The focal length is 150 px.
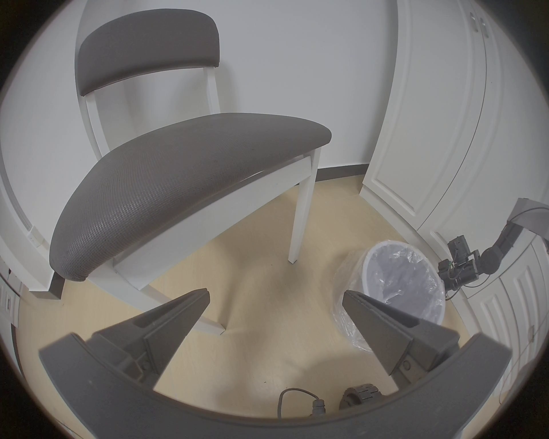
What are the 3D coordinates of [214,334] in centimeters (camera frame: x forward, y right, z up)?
(35.1, -17.4, -33.6)

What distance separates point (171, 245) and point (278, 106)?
2.224 ft

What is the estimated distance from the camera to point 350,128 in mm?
722

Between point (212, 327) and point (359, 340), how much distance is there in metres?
0.32

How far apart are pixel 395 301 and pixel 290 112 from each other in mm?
808

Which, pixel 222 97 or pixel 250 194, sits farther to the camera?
pixel 222 97

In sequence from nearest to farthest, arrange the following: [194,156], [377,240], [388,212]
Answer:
[194,156] → [377,240] → [388,212]

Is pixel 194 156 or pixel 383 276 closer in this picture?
pixel 194 156

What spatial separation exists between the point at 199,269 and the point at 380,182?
0.93 meters

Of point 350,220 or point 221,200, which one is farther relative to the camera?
point 350,220

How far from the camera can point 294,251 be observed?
1.532 ft

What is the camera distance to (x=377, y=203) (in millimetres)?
719

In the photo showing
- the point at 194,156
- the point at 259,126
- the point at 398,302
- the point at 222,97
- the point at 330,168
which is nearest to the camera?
the point at 194,156

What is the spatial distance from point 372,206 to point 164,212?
3.089ft

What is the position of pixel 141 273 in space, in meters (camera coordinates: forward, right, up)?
(0.096, -0.113, -0.045)

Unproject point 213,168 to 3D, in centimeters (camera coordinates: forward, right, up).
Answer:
(10.1, -4.5, 3.8)

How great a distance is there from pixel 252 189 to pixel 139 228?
0.13 m

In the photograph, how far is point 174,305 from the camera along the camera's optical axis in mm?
64

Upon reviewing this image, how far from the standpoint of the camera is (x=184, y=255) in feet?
0.44

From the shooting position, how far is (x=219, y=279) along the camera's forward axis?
0.47 m

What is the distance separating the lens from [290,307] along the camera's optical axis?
1.355 ft

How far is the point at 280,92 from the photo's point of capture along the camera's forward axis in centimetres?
49.8

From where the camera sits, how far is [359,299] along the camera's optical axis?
0.07 m
